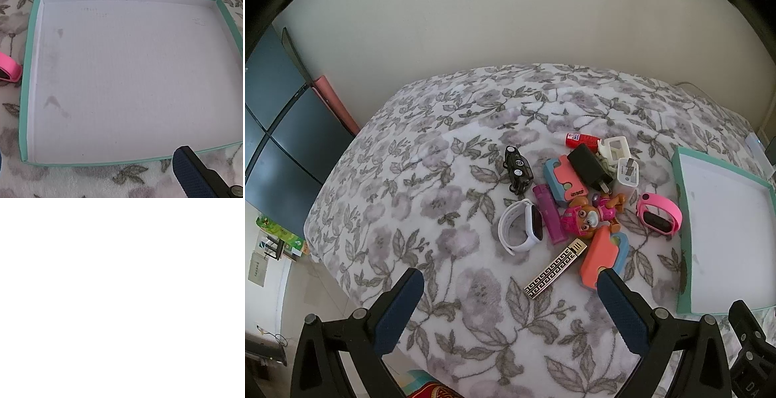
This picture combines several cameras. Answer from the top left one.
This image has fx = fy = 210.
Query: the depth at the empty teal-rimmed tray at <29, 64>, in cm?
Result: About 20.7 cm.
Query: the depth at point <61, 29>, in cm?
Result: About 25.3 cm.
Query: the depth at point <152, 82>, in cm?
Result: About 24.4 cm.
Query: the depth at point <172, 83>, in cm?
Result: About 24.8 cm.
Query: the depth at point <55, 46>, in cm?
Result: About 24.3 cm.
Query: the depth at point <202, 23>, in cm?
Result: About 29.8 cm.
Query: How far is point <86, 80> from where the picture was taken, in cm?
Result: 23.2 cm, roughly.
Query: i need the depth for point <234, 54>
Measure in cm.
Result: Depth: 28.2 cm.
